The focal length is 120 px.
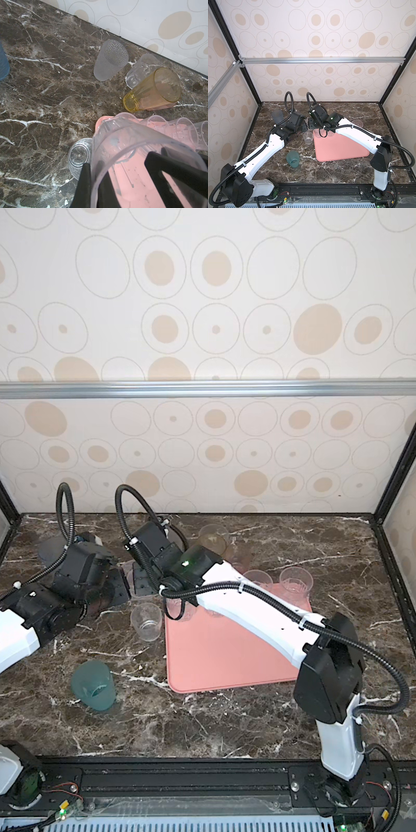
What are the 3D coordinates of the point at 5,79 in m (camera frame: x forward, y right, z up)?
(0.265, -0.241, 0.055)

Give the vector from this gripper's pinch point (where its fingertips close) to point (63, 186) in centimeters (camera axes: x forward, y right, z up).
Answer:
(16.5, -8.4, -12.5)

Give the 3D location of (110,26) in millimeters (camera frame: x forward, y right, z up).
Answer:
(471, 24, 290)

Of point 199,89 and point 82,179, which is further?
point 199,89

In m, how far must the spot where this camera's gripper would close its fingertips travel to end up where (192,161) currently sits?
0.086

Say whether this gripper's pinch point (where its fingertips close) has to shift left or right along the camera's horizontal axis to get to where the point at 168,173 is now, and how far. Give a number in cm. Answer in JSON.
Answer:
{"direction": "right", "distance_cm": 6.0}

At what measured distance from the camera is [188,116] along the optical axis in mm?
509

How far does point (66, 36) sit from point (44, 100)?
21.8cm

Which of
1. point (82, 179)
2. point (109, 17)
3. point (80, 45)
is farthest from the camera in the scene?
point (109, 17)

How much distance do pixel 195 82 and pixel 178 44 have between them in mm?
197

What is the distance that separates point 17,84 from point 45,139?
0.146 meters

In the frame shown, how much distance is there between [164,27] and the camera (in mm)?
475

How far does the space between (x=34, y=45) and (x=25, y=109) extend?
178 millimetres

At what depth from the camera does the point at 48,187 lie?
24.6 cm

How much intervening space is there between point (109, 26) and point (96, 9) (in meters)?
0.077

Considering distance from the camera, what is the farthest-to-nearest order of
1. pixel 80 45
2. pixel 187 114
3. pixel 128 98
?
pixel 187 114 → pixel 80 45 → pixel 128 98

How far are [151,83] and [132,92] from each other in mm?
79

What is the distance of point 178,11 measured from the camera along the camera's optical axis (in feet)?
1.380

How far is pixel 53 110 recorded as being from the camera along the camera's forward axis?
0.962ft

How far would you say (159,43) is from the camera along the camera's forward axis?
0.538m

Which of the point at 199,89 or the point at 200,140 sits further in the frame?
the point at 199,89

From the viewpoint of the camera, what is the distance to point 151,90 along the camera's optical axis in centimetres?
27.4

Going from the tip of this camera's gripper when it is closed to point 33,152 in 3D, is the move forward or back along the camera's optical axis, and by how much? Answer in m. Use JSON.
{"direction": "forward", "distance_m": 0.157}

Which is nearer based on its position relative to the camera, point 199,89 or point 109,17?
point 109,17

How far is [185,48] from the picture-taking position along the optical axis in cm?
55.5

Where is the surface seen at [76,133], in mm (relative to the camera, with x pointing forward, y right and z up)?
(303, -73, -73)

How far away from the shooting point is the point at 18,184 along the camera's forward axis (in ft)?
0.740
